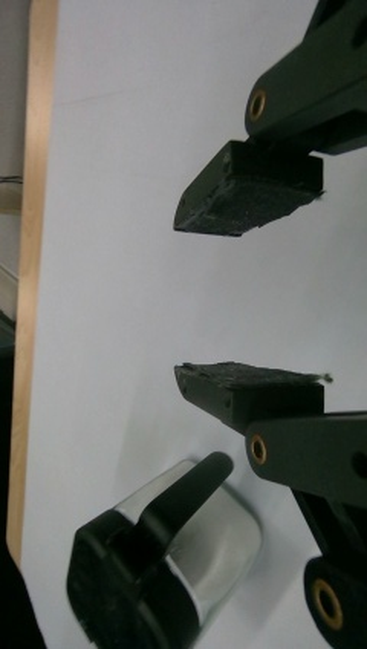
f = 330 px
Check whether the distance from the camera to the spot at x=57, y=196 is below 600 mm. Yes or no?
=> yes
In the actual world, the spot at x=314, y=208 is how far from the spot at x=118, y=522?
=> 184 mm
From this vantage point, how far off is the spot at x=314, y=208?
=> 157 mm
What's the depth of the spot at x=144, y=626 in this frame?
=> 141 mm
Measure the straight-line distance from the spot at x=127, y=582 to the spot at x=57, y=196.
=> 286 mm
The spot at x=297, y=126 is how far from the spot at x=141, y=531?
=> 167 mm
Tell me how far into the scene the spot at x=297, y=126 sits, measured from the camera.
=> 61 mm
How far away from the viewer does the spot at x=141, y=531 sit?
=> 153 mm
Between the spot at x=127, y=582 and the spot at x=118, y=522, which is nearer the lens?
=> the spot at x=127, y=582
